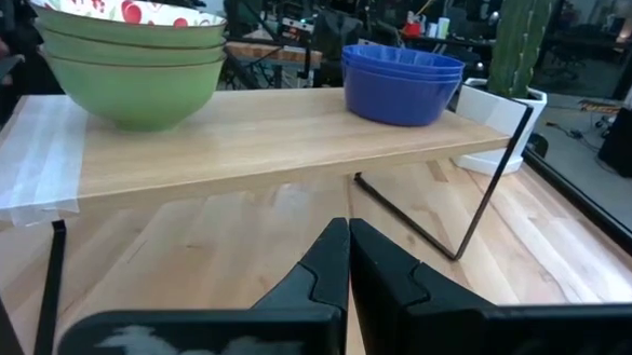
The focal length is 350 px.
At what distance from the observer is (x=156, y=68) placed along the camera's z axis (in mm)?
224

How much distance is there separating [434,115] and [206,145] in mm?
205

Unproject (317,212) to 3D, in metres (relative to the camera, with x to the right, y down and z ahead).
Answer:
(0.002, 0.044, 0.450)

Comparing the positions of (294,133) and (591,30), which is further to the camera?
(591,30)

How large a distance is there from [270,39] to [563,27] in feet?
11.188

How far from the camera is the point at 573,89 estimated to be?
3714mm

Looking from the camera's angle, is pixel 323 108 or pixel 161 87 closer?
pixel 161 87

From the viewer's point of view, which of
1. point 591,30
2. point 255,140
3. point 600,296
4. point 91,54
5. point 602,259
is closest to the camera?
point 91,54

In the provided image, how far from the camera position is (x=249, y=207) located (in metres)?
0.447

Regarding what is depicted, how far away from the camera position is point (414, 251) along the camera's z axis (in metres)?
0.393

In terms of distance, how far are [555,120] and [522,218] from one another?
14.628 ft

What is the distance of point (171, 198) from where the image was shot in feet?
0.649

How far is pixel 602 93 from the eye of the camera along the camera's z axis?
358.6 cm

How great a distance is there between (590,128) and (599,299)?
14.434 ft

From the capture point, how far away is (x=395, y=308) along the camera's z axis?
0.062 m

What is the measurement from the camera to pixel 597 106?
363.7 cm

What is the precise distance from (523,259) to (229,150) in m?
0.354

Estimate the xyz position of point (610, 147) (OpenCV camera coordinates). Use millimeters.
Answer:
(2499, -257, 2883)

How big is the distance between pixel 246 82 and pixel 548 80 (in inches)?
166.31

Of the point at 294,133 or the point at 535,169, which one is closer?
the point at 294,133

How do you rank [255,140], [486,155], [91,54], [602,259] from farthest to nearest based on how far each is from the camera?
[486,155] → [602,259] → [255,140] → [91,54]

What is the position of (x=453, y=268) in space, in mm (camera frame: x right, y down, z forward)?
(148, 98, 373)

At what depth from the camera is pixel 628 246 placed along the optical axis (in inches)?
17.02
